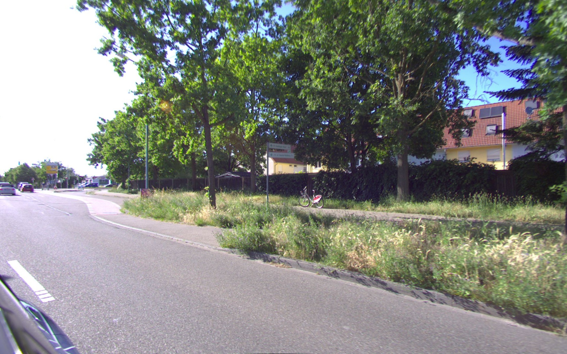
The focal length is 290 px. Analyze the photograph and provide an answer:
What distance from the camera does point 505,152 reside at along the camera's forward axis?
3122 cm

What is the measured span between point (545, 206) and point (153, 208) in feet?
55.3

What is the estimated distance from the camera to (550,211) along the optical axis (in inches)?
416

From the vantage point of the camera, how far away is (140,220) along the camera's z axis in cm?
1337

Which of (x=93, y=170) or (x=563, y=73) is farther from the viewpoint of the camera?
(x=93, y=170)

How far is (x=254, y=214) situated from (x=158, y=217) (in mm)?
4330

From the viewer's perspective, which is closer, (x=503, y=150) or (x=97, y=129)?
(x=503, y=150)

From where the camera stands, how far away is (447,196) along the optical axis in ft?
54.0

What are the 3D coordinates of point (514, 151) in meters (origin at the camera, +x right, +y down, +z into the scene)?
(24.67, -2.53, 30.84)

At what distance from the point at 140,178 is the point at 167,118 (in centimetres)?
3579

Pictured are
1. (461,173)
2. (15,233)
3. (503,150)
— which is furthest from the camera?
(503,150)

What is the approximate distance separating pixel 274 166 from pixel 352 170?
114 ft

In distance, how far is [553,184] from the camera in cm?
1375

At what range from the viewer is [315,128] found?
17.6 meters

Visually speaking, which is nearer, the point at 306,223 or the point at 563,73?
the point at 563,73

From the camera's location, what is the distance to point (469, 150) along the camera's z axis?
3334 cm

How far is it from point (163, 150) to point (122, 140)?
12414 mm

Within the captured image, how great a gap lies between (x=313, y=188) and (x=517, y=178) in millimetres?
12590

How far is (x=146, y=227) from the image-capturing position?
35.3ft

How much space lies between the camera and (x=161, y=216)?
1268 cm

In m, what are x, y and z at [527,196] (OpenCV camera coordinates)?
(12.15, 0.97, 14.40)

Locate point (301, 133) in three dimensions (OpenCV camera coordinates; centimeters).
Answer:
(152, -285, 2040)

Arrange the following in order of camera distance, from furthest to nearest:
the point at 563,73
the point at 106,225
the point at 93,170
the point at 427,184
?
1. the point at 93,170
2. the point at 427,184
3. the point at 106,225
4. the point at 563,73
